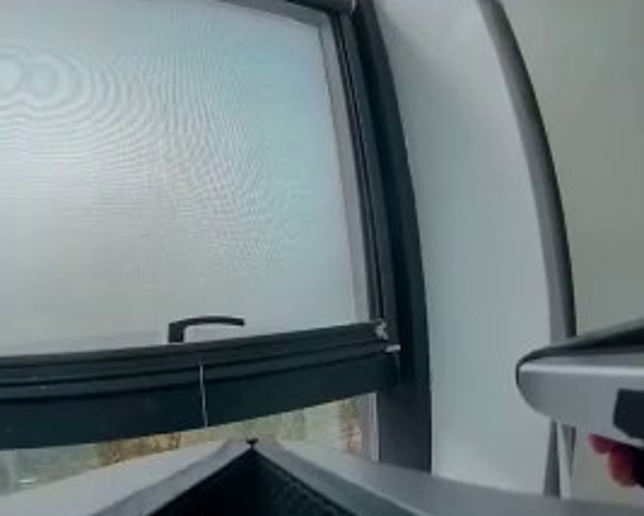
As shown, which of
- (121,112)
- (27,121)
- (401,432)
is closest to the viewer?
(27,121)

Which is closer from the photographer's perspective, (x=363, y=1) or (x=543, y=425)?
(x=543, y=425)

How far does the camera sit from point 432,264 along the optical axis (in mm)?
710

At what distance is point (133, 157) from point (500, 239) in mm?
625

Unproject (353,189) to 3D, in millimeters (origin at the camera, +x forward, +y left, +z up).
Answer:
(768, -67, 144)

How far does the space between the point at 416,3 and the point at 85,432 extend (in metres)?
0.991

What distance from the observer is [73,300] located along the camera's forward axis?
0.470m

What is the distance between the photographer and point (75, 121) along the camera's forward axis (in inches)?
19.95

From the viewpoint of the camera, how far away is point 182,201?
0.592m

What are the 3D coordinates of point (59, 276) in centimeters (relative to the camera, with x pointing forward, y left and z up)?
(46.3, 39.6, -2.5)

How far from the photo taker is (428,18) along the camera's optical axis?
67.5 centimetres

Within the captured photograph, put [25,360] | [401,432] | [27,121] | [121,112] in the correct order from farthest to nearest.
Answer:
[401,432] > [121,112] > [27,121] > [25,360]

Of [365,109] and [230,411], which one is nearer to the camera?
[230,411]

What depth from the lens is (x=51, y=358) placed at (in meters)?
0.403

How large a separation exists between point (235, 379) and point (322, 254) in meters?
0.311

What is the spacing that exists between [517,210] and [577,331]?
0.200 meters

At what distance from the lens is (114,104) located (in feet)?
1.800

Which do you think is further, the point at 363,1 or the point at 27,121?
the point at 363,1

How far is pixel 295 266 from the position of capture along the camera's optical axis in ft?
2.291

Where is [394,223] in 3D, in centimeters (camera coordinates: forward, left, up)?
(73.1, -14.4, 6.9)

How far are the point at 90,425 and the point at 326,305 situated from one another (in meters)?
0.473

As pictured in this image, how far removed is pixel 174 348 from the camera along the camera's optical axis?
1.661ft

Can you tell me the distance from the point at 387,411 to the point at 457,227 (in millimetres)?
401
